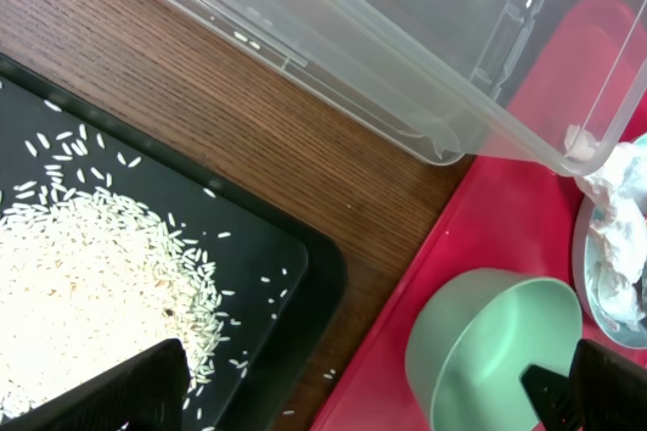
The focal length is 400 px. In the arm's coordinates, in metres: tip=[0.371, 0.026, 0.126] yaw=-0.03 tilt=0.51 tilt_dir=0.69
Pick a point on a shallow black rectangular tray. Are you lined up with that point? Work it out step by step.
Shallow black rectangular tray: at (273, 244)
Where the gripper would land: (286, 251)
Gap right in the picture ~ -0.007 m
Gap up in the picture ~ 0.005 m
Picture right, in the arm's axes = (cos(yaw), sin(yaw)) = (cos(-0.03), sin(-0.03)) = (1.000, -0.030)
Picture up, in the arm's axes = (-sin(yaw), cos(yaw)) = (0.030, 1.000)
Move = gap right * picture right + gap up * picture up = -0.007 * (1.000, -0.030) + 0.005 * (0.030, 1.000) = (-0.007, 0.005) m
Goal = tip + move = (0.371, 0.026) + (-0.007, 0.005) = (0.364, 0.031) m
Length of the move = sqrt((-0.007)**2 + 0.005**2) = 0.009 m
Lined up (within 0.02 m)? 0.009 < 0.02, so yes
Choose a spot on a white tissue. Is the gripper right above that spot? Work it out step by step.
White tissue: at (637, 175)
Where the gripper would land: (286, 251)
Gap right in the picture ~ 0.235 m
Gap up in the picture ~ 0.043 m
Picture right, in the arm's axes = (cos(yaw), sin(yaw)) = (cos(-0.03), sin(-0.03)) = (1.000, -0.030)
Picture up, in the arm's axes = (-sin(yaw), cos(yaw)) = (0.030, 1.000)
Move = gap right * picture right + gap up * picture up = 0.235 * (1.000, -0.030) + 0.043 * (0.030, 1.000) = (0.236, 0.036) m
Goal = tip + move = (0.371, 0.026) + (0.236, 0.036) = (0.607, 0.062) m
Length of the move = sqrt(0.236**2 + 0.036**2) = 0.239 m
Lined up (within 0.02 m)? 0.239 >= 0.02, so no
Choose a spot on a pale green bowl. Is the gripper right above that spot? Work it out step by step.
Pale green bowl: at (499, 320)
Where the gripper would land: (286, 251)
Gap right in the picture ~ 0.142 m
Gap up in the picture ~ -0.057 m
Picture right, in the arm's axes = (cos(yaw), sin(yaw)) = (cos(-0.03), sin(-0.03)) = (1.000, -0.030)
Picture up, in the arm's axes = (-sin(yaw), cos(yaw)) = (0.030, 1.000)
Move = gap right * picture right + gap up * picture up = 0.142 * (1.000, -0.030) + (-0.057) * (0.030, 1.000) = (0.140, -0.061) m
Goal = tip + move = (0.371, 0.026) + (0.140, -0.061) = (0.511, -0.035) m
Length of the move = sqrt(0.140**2 + (-0.061)**2) = 0.153 m
Lined up (within 0.02 m)? 0.153 >= 0.02, so no
